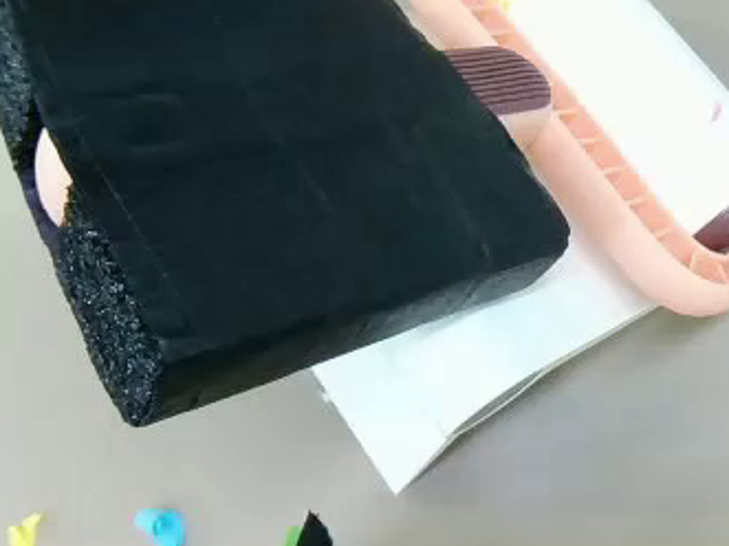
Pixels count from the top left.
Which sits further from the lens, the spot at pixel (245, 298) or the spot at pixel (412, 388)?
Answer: The spot at pixel (412, 388) is further.
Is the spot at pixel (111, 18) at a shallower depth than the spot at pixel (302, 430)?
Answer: yep
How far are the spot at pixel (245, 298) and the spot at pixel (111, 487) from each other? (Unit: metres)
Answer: Looks like 0.203 m.
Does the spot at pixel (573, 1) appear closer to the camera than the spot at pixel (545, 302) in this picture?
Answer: nope
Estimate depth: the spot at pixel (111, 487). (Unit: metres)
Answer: Depth: 0.280 m.
